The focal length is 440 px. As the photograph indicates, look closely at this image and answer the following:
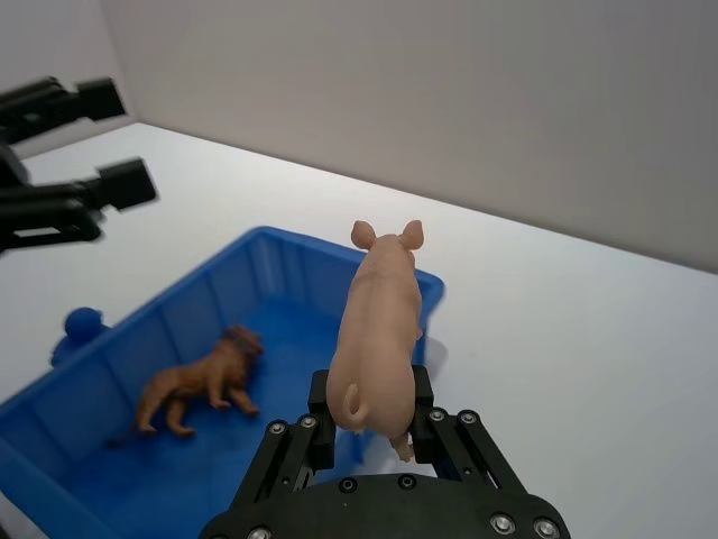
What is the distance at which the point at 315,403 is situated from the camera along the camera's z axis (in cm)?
15.4

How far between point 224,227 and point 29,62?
459 mm

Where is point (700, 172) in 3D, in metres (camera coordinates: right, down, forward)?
(0.303, -0.086, 0.386)

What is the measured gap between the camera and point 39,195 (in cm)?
17.0

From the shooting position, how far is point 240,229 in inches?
20.60

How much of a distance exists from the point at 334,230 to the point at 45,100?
32.9cm

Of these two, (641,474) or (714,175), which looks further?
(714,175)

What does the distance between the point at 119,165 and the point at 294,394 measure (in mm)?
204

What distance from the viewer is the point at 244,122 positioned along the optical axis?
684mm

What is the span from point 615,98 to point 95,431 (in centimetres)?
49.2

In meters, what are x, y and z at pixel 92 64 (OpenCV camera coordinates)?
(-0.446, -0.347, 0.738)

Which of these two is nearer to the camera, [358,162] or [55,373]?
[55,373]

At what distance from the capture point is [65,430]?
0.270 m

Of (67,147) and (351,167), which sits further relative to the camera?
(67,147)

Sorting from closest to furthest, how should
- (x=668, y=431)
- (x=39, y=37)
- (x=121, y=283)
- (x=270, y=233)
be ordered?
(x=668, y=431), (x=270, y=233), (x=121, y=283), (x=39, y=37)

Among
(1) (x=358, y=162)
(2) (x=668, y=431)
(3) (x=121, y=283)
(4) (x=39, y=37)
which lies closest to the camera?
(2) (x=668, y=431)

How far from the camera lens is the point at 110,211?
569mm

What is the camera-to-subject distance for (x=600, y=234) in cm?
46.7

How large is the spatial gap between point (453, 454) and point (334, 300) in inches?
9.86

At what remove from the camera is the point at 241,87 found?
2.111ft

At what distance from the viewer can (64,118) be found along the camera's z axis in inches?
8.53

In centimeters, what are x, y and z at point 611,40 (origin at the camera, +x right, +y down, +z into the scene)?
(21.8, -19.6, 37.4)

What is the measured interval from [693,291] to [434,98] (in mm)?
318
